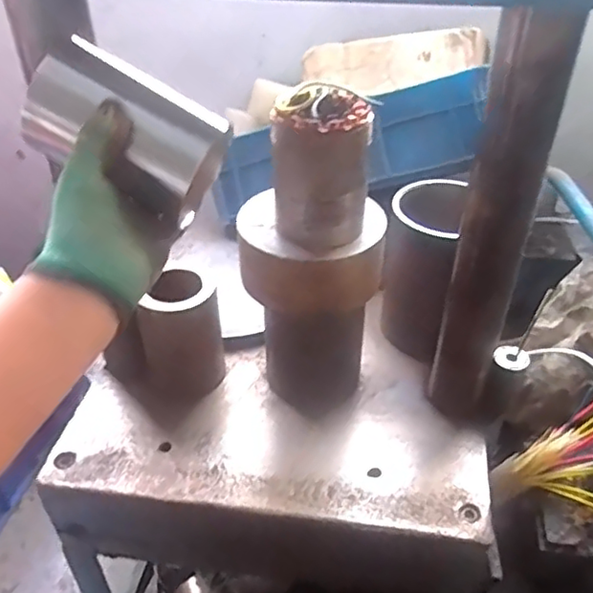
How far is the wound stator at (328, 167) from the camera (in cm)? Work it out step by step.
Endpoints: (325, 83), (311, 252)
True size ≈ 15.6 cm
Size in pixels = √((325 - 311)² + (252 - 83)²) = 170 px
Focal length ≈ 610 px
Depth = focal length × true size / size in pixels = 610 × 15.6 / 170 = 56.0 cm
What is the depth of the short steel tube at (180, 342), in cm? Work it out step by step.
Endpoints: (171, 265), (188, 402)
True size ≈ 15.5 cm
Size in pixels = √((188 - 171)² + (402 - 265)²) = 138 px
Depth = focal length × true size / size in pixels = 610 × 15.5 / 138 = 68.5 cm
